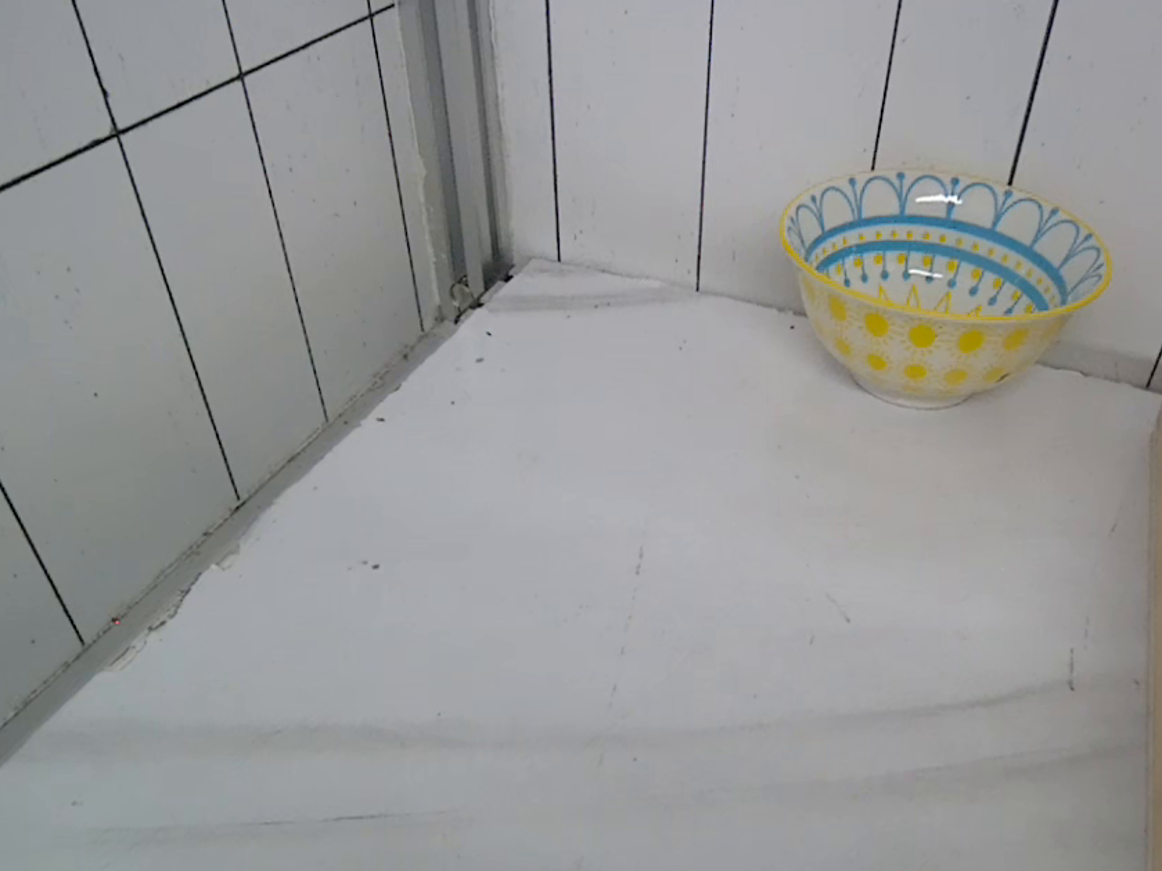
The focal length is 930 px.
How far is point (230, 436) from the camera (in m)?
0.377
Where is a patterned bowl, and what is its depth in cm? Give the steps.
Location: (952, 270)
Opposite edges: (811, 321), (1086, 224)
Size in pixels = sqrt((1086 - 811)**2 + (321 - 224)**2) = 292 px
Real size ~ 10.8 cm
Distance from the camera = focal length * real size / size in pixels = 930 * 10.8 / 292 = 34.4 cm
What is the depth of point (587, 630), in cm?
27.2
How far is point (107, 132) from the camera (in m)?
0.314
